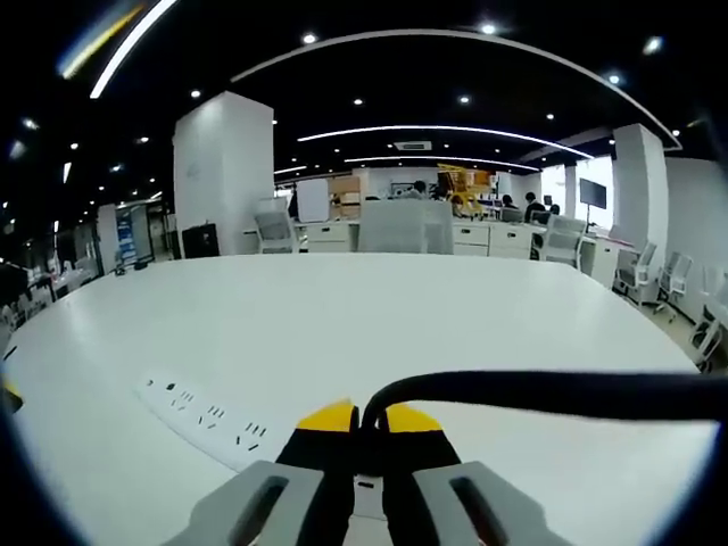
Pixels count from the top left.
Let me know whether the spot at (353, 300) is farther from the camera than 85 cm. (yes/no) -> no
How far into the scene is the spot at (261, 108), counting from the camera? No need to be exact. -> 2.28 m
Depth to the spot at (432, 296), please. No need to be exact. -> 0.37 m
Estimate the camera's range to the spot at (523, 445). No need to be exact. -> 0.11 m
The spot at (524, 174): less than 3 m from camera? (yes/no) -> no
